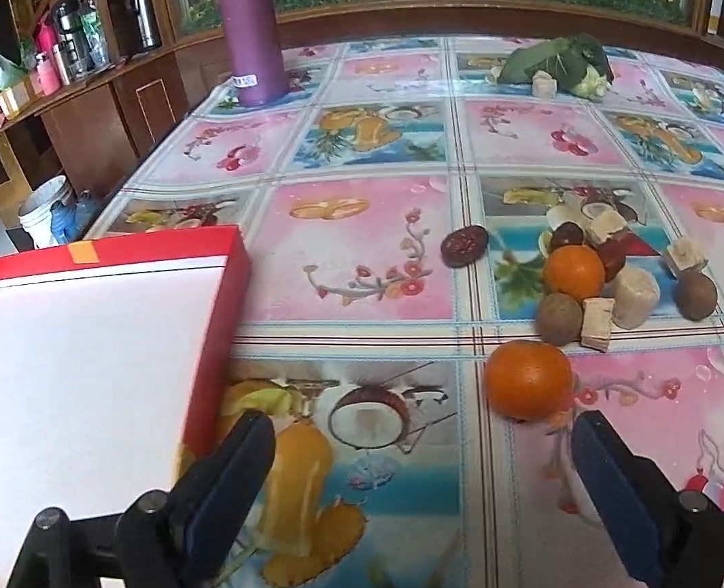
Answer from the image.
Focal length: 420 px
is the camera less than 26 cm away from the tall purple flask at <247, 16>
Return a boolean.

False

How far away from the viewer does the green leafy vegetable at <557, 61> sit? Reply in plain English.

36.6 cm from the camera.

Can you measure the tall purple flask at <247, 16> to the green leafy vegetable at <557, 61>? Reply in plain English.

Roughly 33.9 cm.

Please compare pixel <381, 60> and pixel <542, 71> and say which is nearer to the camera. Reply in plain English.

Pixel <542, 71> is nearer the lens.

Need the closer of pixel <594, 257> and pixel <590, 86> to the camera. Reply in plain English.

Pixel <594, 257> is nearer.

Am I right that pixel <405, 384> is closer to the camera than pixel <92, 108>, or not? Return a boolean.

True

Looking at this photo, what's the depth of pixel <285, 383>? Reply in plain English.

Around 18.7 cm.

